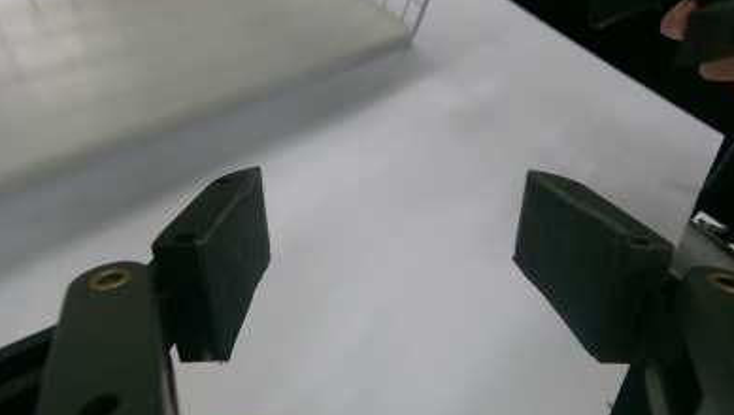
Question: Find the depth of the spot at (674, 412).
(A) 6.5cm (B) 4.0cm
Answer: (A)

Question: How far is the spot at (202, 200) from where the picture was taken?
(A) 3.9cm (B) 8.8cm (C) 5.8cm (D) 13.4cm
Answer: (B)

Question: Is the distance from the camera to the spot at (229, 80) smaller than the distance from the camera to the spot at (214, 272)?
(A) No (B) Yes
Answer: (A)

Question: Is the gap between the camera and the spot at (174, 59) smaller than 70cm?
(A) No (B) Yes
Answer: (B)

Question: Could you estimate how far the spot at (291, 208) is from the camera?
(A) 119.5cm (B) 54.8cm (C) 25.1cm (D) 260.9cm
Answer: (C)

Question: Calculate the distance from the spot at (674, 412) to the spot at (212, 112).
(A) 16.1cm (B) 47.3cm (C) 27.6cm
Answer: (C)

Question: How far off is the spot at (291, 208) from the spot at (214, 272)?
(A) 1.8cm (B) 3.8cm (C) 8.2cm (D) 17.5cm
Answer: (D)

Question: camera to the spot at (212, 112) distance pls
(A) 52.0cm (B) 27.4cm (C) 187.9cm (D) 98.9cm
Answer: (B)

